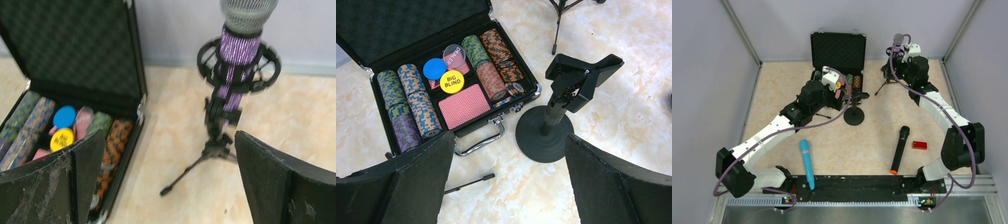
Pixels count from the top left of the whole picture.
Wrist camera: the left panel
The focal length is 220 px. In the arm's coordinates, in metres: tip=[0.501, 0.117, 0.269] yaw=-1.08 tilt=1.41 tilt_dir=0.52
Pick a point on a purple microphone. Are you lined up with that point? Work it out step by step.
Purple microphone: pixel (233, 65)
Where the gripper would land if it went straight down: (197, 193)
Gap right in the picture ≈ 0.060 m
Gap up in the picture ≈ 0.102 m
Picture right, in the arm's axes = (cos(yaw), sin(yaw)) = (cos(-1.08), sin(-1.08)) = (0.471, -0.882)
Picture up, in the arm's axes = (-sin(yaw), cos(yaw)) = (0.882, 0.471)
Move = gap right × picture right + gap up × picture up = 0.060 × (0.471, -0.882) + 0.102 × (0.882, 0.471) = (0.118, -0.005) m
Target = tip + move = (0.501, 0.117) + (0.118, -0.005) = (0.619, 0.112) m
Length of the move = √(0.118² + (-0.005)²) = 0.118 m
Lined up (within 0.02 m)? 0.118 ≥ 0.02, so no
